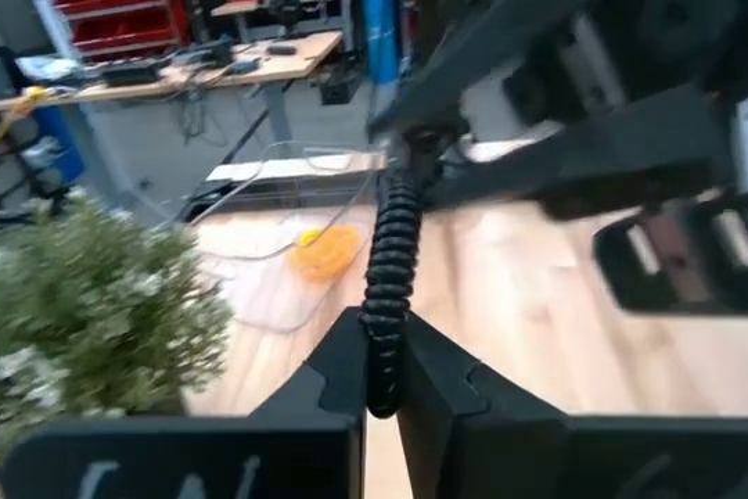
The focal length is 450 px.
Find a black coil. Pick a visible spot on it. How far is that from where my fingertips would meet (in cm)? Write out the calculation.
Where the fingertips would meet: pixel (380, 332), depth ≈ 11.0 cm
Black coil: pixel (388, 270), depth ≈ 9.5 cm
Ahead = object depth - fingertip depth = 9.5 - 11.0 = -1.5 cm
Right of the fingertips ≈ 0.0 cm
Down from the fingertips ≈ -1.5 cm
Distance = sqrt(ahead^2 + right^2 + down^2) = sqrt((-1.5)^2 + 0.0^2 + (-1.5)^2) = 2.1 cm
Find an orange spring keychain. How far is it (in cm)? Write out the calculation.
Pixel: (324, 250)
Opposite edges: (288, 260), (357, 249)
Size in the image = sqrt((357 - 288)^2 + (260 - 249)^2) = 70 px
Real size ≈ 9.1 cm
Depth = focal length * real size / size in the image = 450 * 9.1 / 70 = 58.5 cm
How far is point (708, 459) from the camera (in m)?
0.036
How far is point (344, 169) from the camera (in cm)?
77.9
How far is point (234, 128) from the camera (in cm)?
290.4
